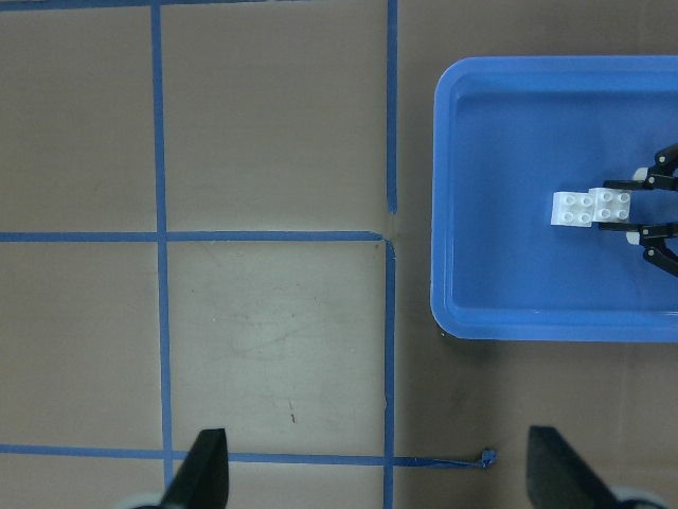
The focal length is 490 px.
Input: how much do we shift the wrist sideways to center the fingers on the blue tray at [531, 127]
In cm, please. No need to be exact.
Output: Right: 17 cm.
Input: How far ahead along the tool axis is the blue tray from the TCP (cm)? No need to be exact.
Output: 35 cm.
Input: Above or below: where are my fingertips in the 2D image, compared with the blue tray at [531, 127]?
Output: Below.
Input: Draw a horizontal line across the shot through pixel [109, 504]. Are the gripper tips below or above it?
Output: Above.
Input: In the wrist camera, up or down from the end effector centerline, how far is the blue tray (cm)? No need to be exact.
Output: Up: 15 cm.
